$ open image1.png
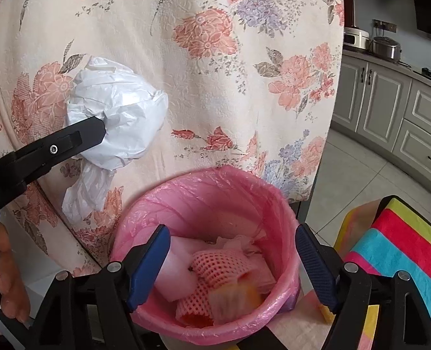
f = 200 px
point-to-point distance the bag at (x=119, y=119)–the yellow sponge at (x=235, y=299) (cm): 23.2
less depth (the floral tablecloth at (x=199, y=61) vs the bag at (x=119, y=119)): bag
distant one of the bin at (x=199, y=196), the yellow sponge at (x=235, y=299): bin
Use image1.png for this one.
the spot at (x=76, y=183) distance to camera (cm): 14.2
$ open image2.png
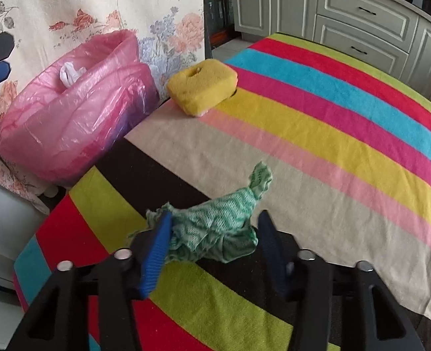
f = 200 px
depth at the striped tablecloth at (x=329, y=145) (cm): 16.9
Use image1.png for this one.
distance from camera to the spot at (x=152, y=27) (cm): 18.8
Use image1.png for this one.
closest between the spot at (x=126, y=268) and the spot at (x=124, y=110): spot at (x=126, y=268)
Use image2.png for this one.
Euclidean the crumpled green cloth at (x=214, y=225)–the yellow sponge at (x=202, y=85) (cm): 14.2
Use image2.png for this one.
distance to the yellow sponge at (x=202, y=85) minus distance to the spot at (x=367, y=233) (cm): 6.6
